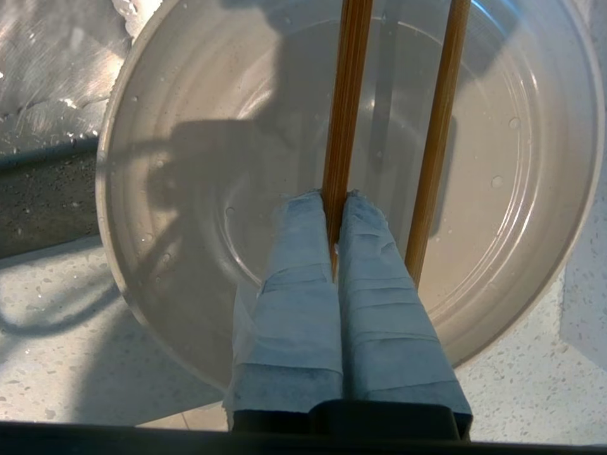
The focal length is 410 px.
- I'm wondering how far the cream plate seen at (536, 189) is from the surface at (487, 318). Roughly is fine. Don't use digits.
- sixty-seven millimetres
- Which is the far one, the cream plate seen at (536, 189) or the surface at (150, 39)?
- the cream plate seen at (536, 189)
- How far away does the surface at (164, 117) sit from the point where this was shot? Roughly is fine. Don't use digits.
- one hundred forty-nine millimetres
